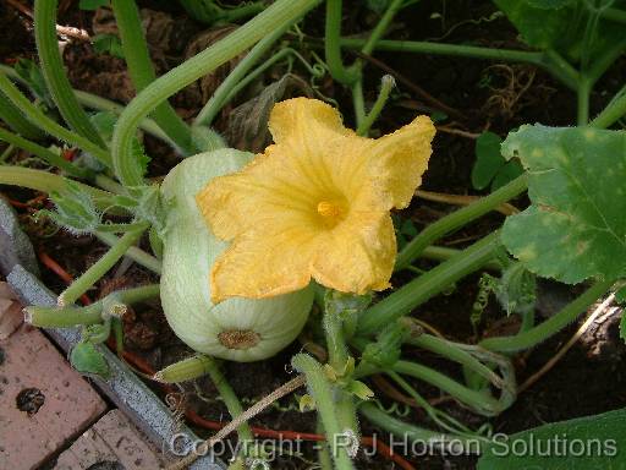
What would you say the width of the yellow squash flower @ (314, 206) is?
14.6 centimetres

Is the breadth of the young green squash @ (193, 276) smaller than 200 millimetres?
yes

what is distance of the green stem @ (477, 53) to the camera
101.9 centimetres

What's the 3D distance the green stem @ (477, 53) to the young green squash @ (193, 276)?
32.1 centimetres

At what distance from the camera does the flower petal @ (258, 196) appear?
76.1 centimetres

